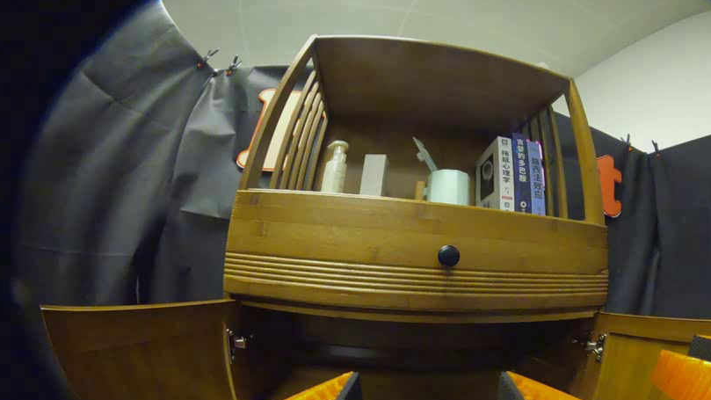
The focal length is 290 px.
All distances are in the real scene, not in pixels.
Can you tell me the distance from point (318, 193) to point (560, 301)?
33.1 cm

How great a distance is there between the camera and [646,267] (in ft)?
1.814

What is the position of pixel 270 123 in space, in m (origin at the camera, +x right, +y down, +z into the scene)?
(-0.139, -0.138, 0.418)

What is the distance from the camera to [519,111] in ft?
1.951

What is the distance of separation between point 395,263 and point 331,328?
37.7 cm

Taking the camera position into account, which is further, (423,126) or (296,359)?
(423,126)

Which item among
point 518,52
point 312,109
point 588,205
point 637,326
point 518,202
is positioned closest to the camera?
point 637,326

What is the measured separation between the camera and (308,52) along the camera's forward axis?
494 mm

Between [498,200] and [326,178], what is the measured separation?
36.1cm

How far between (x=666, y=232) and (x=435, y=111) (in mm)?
1012

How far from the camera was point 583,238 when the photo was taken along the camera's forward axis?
28.1cm

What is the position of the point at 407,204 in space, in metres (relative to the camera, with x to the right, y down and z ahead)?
(0.057, 0.005, 0.308)

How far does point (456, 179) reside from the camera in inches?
18.65

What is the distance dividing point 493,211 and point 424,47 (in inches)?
16.38

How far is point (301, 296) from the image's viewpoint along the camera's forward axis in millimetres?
282

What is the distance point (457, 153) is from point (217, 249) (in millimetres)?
691

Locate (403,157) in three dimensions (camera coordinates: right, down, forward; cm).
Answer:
(12.1, -12.6, 72.0)

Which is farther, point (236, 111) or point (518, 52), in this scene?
point (518, 52)

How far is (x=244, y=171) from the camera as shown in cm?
36.8

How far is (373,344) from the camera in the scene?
0.546 m

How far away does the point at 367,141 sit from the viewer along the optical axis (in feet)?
2.437

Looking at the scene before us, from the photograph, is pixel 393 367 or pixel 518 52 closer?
pixel 393 367

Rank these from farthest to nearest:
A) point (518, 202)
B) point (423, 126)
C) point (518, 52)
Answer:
1. point (518, 52)
2. point (423, 126)
3. point (518, 202)
